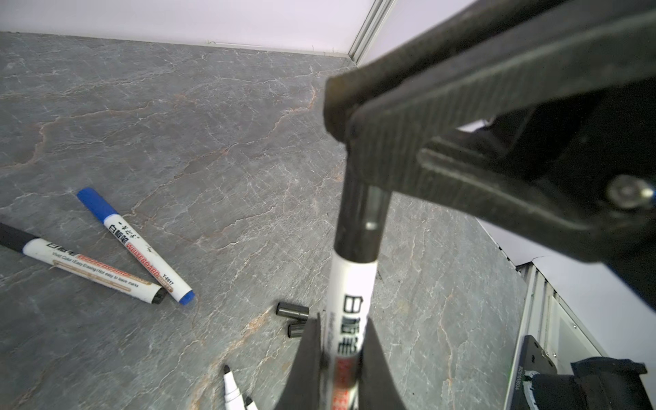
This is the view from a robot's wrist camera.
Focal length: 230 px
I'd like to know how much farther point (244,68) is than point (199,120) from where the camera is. 3.8 inches
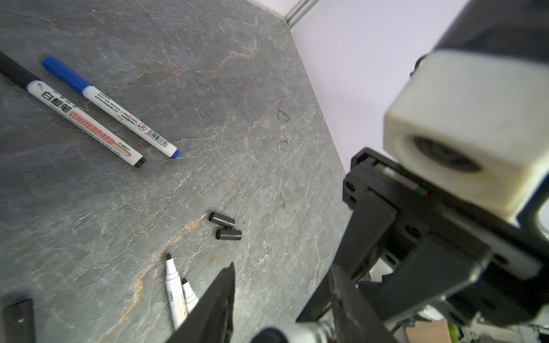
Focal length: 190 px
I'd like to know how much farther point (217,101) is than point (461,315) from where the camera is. 8.9 inches
